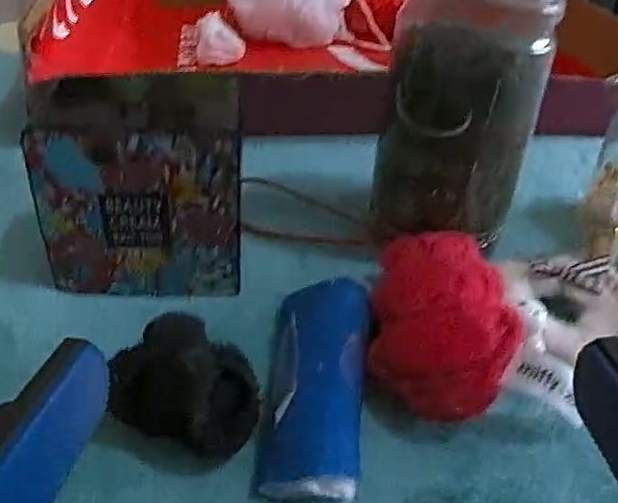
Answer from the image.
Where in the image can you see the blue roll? column 314, row 394
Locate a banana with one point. This photo doesn't show any banana.
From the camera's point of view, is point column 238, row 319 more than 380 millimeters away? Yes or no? No.
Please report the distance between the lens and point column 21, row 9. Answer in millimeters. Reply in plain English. Point column 21, row 9 sits about 1202 millimeters away.
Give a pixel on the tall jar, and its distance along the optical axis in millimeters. column 467, row 94, 173 millimeters
